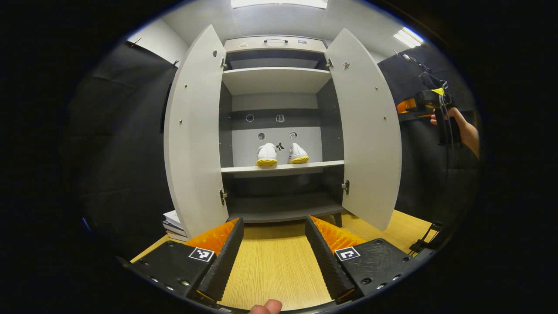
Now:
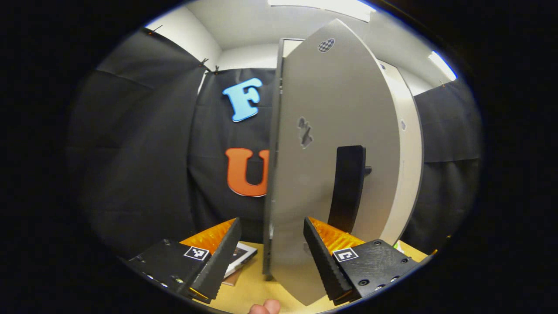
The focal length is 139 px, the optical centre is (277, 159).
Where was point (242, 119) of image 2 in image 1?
hidden
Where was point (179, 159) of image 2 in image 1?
[157, 141]
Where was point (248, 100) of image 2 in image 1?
hidden
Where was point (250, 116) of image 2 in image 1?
hidden
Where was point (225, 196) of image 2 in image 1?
hidden
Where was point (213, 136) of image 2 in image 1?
hidden
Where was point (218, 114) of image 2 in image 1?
hidden
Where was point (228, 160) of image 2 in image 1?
hidden
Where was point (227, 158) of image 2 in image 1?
hidden
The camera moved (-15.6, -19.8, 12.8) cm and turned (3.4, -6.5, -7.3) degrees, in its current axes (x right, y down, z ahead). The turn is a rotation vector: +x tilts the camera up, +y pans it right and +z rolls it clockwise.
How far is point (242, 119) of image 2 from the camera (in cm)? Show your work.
Match in image 1: hidden, so can't triangulate
Depth by eye ≈ 88.8 cm
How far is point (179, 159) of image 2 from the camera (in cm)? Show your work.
Match in image 1: (157, 141)
Lens distortion: too large to triangulate
Depth by eye ≈ 65.3 cm
